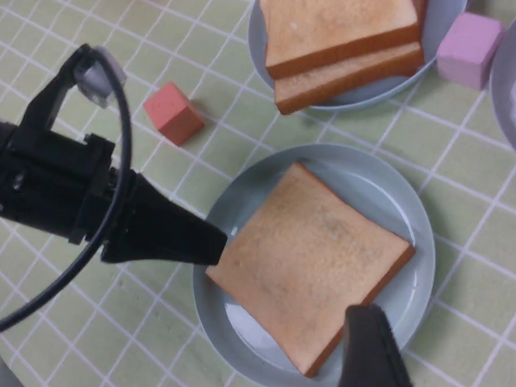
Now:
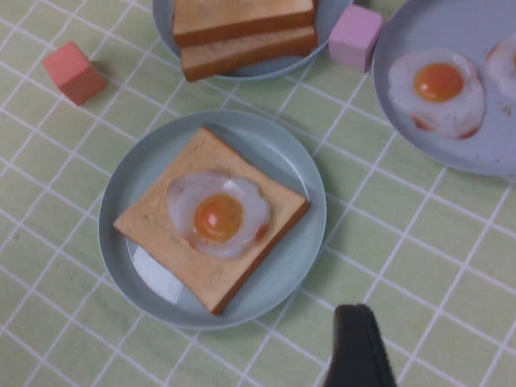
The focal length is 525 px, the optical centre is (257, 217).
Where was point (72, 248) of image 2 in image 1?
[170, 296]
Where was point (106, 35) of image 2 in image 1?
[205, 71]
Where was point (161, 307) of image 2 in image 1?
[253, 365]
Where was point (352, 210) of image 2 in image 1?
[468, 256]
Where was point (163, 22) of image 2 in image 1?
[258, 54]
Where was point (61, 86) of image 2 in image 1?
[161, 127]
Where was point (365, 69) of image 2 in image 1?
[482, 86]
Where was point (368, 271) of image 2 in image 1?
[489, 332]
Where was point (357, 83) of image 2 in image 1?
[472, 102]
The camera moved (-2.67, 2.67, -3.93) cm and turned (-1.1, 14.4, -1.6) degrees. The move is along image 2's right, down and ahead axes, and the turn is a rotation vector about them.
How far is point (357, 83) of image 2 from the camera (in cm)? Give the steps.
Match in image 1: (472, 102)
Lens distortion: small
With the camera's turn undone = (472, 102) rotated by (1.1, -14.4, 1.6) degrees = (333, 103)
Shift in x = 333 - 357 = -24 px
Pixels from centre = 333 - 257 = 76 px
Depth = (focal length * move right - pixels from centre * move ahead) / shift = (525 * (-2.67) - 76 * (-3.93)) / (-24) = (-1401.75 - (-298.68)) / (-24) = -1103.07 / (-24) = 46.0 cm
